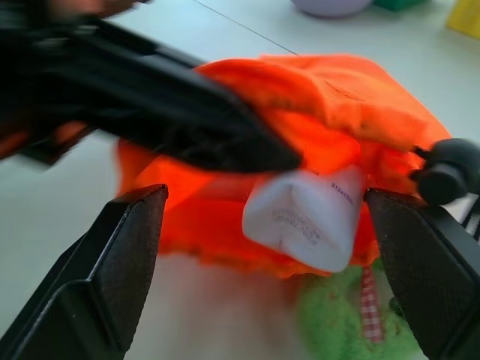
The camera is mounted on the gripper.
Prompt: The white tube near x=304, y=217 — depth?
Response: Relative to the camera, the white tube near x=304, y=217 sits at a depth of 0.098 metres.

Prompt: How wide does the hand have to open to take the white tube near x=304, y=217?
Response: A grasp on the white tube near x=304, y=217 requires a jaw opening of about 0.040 metres.

Prompt: How far is the green cloth near x=345, y=319 from me, looking through this camera?
Response: The distance from the camera to the green cloth near x=345, y=319 is 0.138 metres.

Prompt: If you stretched a string from the green cloth near x=345, y=319 straight to the white tube near x=304, y=217, how long would it be?
Response: The green cloth near x=345, y=319 and the white tube near x=304, y=217 are 0.072 metres apart.

